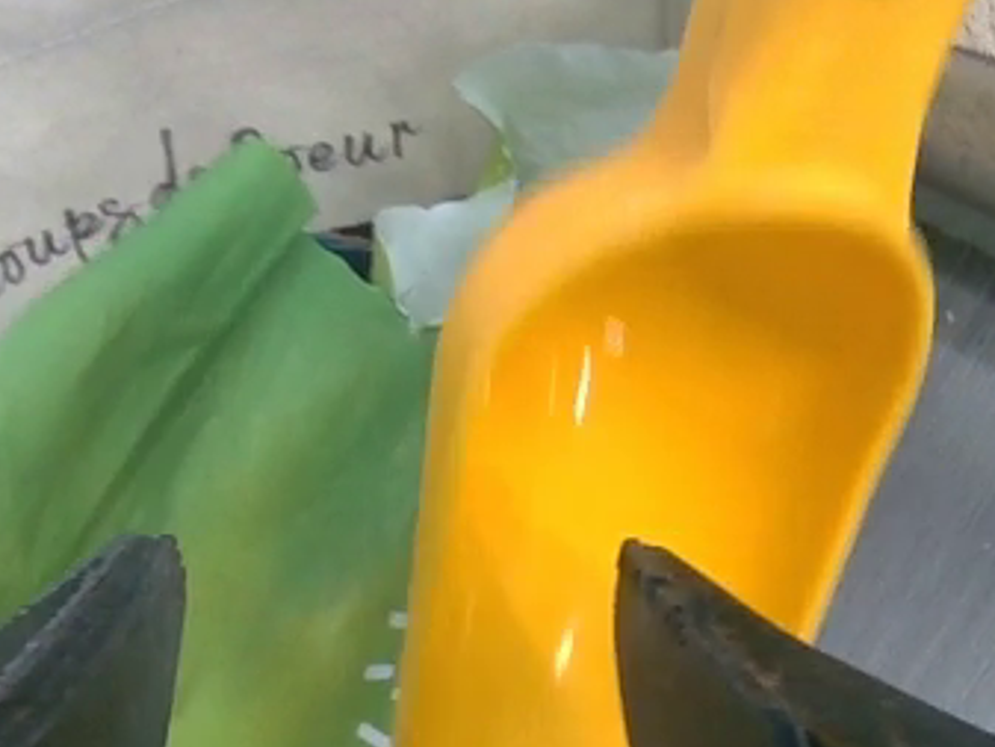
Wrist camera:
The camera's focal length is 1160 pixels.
- How far forward, along the gripper's axis, is the yellow scoop at column 656, row 509 from the tips of the jaws?
- 0.7 cm.
- Tell me the sideways offset of the yellow scoop at column 656, row 509 relative to the end effector.
- Right 3.4 cm.
